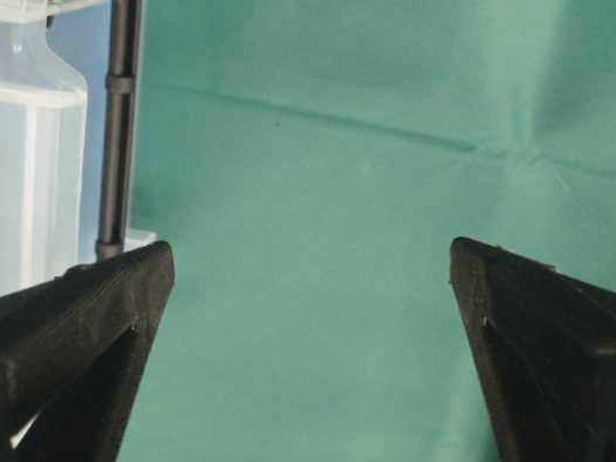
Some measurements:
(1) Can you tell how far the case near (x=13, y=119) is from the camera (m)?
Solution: Roughly 0.192 m.
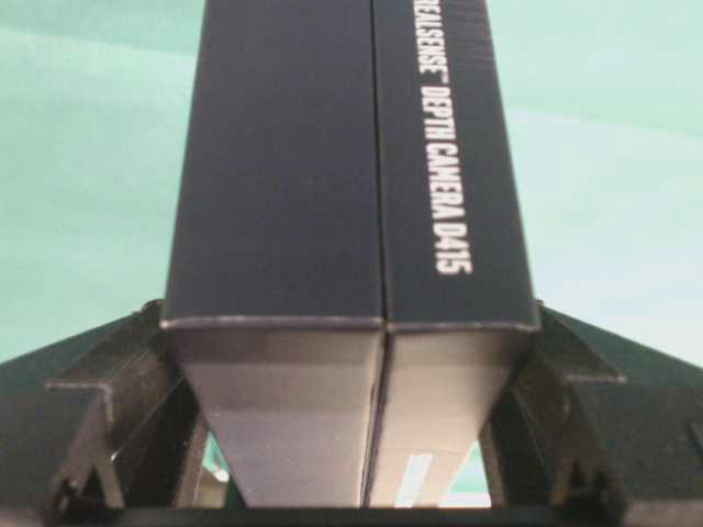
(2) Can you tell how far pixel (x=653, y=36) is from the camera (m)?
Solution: Roughly 0.300 m.
